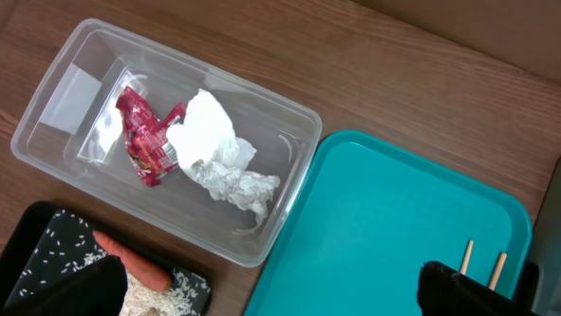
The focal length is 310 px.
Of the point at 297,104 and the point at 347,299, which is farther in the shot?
the point at 347,299

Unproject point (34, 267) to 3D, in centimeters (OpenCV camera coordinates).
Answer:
(-34.5, 15.3, 41.8)

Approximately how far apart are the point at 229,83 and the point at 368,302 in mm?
338

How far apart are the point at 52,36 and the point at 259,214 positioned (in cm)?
42.7

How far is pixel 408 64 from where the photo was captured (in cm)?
46.5

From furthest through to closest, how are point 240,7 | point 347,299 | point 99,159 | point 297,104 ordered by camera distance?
1. point 240,7
2. point 99,159
3. point 347,299
4. point 297,104

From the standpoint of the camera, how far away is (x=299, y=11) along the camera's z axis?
480 mm

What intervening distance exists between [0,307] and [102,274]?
0.501 m

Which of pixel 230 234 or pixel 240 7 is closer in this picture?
pixel 230 234

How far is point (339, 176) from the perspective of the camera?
434 millimetres

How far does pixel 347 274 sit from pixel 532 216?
26.8cm

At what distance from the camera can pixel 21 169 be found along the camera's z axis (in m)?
0.441

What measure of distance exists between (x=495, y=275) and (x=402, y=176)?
0.175m

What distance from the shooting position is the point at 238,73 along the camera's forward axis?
0.464m

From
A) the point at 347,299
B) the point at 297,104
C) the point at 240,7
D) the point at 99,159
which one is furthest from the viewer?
the point at 240,7

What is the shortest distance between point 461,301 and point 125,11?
1.846ft

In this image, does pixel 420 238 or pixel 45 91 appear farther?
pixel 420 238

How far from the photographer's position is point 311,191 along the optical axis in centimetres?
43.1

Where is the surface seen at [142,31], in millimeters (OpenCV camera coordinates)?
(-213, -196, 475)

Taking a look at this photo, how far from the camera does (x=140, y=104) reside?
41.8cm

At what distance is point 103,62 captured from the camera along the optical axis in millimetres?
419

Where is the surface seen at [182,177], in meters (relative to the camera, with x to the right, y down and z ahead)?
(-0.138, 0.028, 0.433)

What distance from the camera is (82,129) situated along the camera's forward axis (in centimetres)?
43.2
